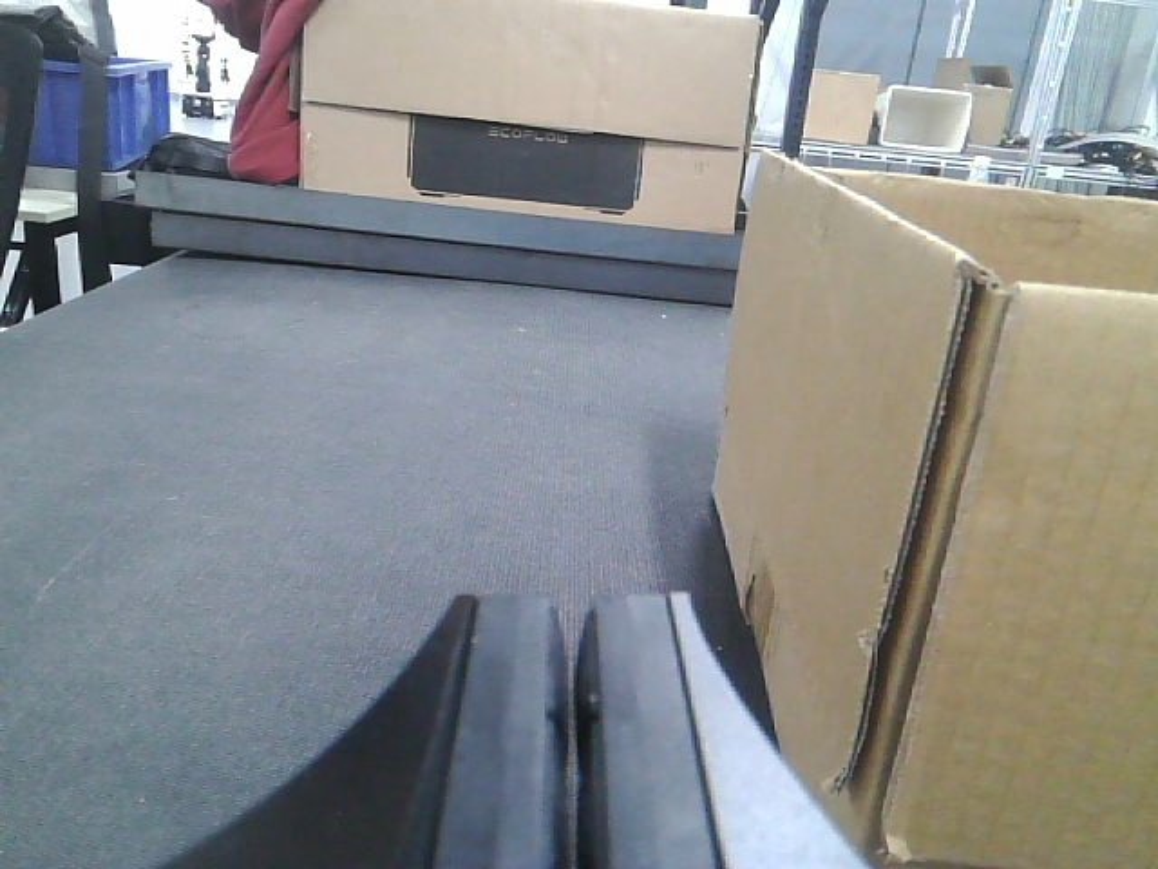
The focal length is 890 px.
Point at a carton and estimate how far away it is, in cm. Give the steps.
Location: (592, 109)
Edges: (302, 78), (746, 125)
Span in pixels = √((746 − 302)² + (125 − 78)²) = 446 px
Real span ≈ 45.6 cm
Depth = focal length × real span ÷ span in pixels = 890 × 45.6 ÷ 446 = 91.0 cm
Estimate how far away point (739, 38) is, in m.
0.920
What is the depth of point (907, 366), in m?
0.234
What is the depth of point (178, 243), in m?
0.942
